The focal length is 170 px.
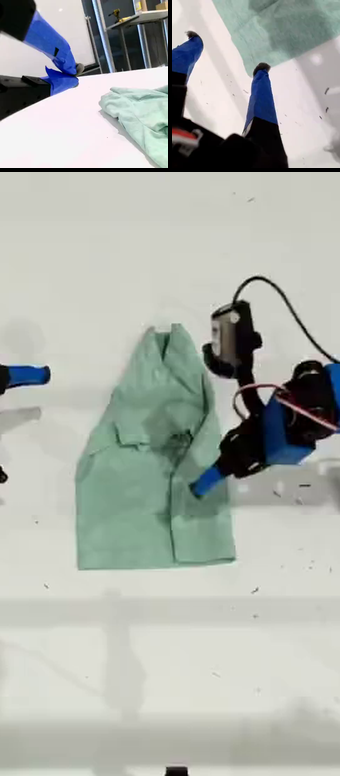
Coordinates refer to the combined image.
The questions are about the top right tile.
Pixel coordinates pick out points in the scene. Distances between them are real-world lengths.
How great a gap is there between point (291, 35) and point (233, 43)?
112 mm

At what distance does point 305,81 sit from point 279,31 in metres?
0.081

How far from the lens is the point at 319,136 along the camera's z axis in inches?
10.88

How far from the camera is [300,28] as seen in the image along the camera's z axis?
21.7cm

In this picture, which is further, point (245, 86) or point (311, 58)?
point (245, 86)

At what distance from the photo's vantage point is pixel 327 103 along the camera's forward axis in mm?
246

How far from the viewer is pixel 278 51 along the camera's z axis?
0.245 meters

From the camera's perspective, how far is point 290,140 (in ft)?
1.019

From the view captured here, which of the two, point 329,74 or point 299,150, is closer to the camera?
point 329,74

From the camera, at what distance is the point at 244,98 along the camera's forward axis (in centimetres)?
34.0

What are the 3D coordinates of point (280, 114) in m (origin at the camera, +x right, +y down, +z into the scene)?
(0.043, 0.054, 0.298)

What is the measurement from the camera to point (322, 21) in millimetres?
201

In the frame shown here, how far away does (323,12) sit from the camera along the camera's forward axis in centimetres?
19.9

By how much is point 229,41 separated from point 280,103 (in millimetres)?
138

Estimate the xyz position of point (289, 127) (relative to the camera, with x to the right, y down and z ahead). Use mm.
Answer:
(58, 76, 300)

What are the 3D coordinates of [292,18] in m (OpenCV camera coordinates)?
(0.046, -0.083, 0.218)

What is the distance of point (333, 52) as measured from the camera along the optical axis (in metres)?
0.209

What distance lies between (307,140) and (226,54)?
0.209 metres

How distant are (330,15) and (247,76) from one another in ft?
0.553

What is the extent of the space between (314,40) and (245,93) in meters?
0.167
